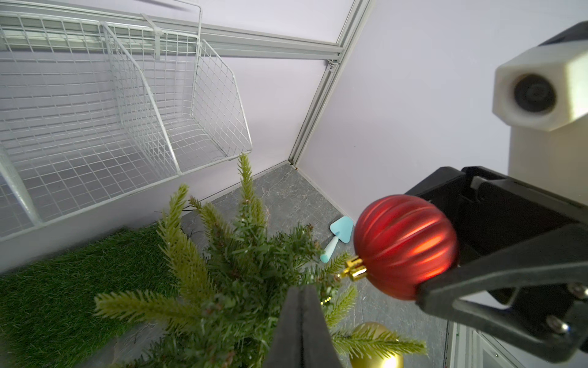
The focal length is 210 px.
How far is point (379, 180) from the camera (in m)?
0.664
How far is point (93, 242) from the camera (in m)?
0.410
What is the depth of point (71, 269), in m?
0.349
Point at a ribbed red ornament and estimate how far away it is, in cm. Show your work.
Pixel: (405, 236)
Opposite edges: (367, 274), (439, 209)
Size in the image = √((439 - 367)² + (274 - 209)²) = 97 px
Physical size ≈ 4.9 cm
Depth = focal length · physical size / size in the image = 210 · 4.9 / 97 = 10.6 cm
